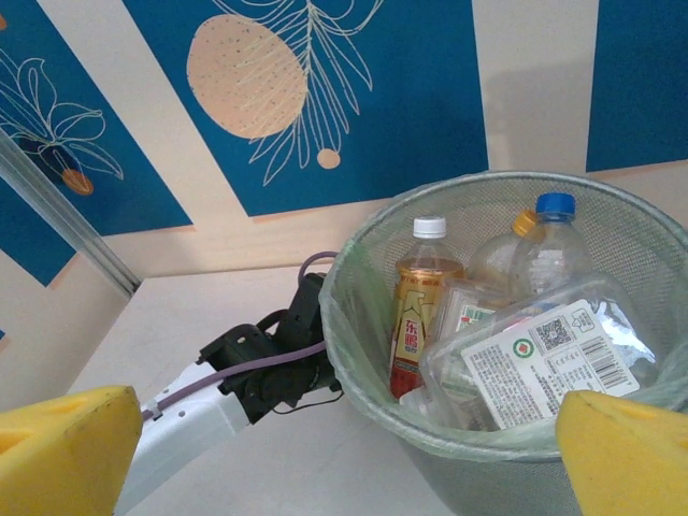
Operator: Which direction, left or right, would the white label located at 538,359 need to go to end up on the other side of the white cap located at 421,313 as seen by the camera?
A. right
B. left
Robot: B
Operator: If you extend the line from the white label located at 538,359 through the white cap located at 421,313 beyond the white cap located at 421,313, does it keep heading left or right horizontally?
A. left
B. right
Robot: A
